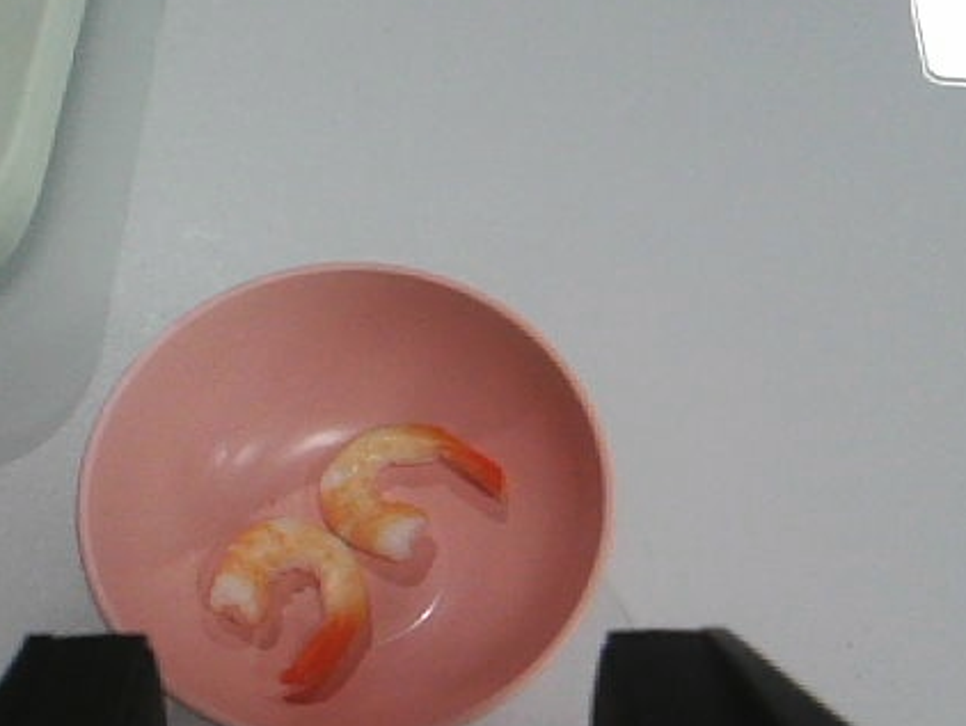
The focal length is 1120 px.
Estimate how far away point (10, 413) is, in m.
0.372
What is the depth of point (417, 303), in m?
0.328
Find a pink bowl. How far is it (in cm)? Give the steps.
Position in the image: (218, 429)
Edge pixels: (171, 331), (523, 684)
Span in pixels = √((523 − 171)² + (684 − 331)²) = 499 px
Actual span ≈ 13.5 cm
Depth = focal length × actual span / span in pixels = 1120 × 13.5 / 499 = 30.3 cm
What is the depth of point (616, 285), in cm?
38.9
